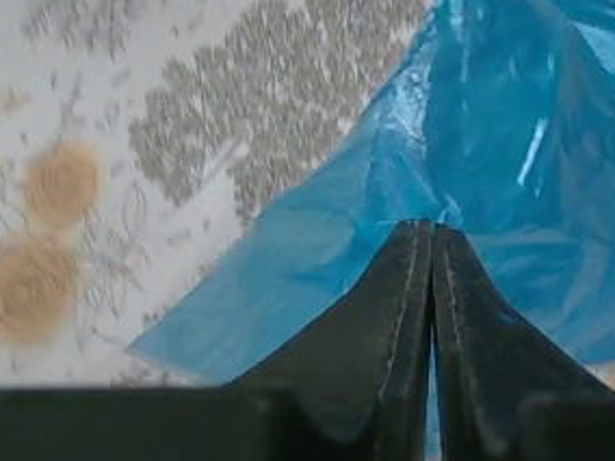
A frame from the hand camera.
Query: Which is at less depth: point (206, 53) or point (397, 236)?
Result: point (397, 236)
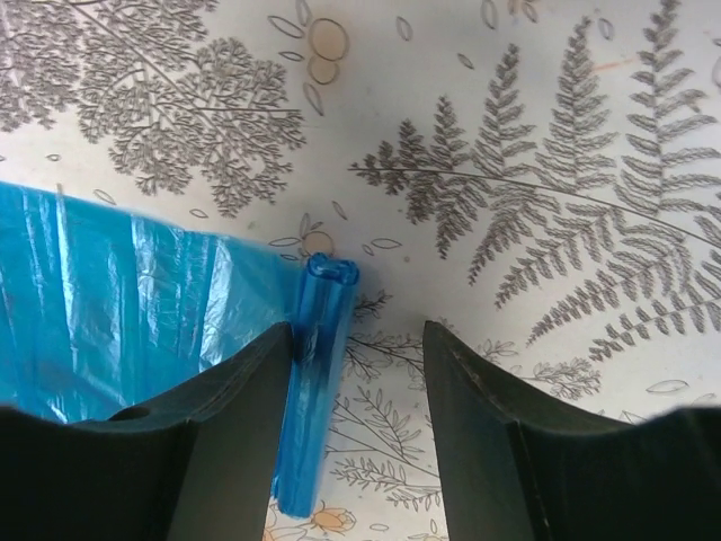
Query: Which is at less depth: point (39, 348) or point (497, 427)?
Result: point (497, 427)
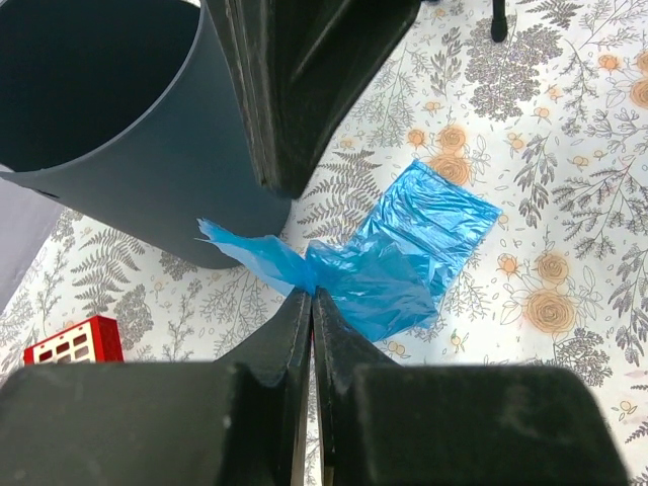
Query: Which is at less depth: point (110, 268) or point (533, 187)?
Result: point (533, 187)
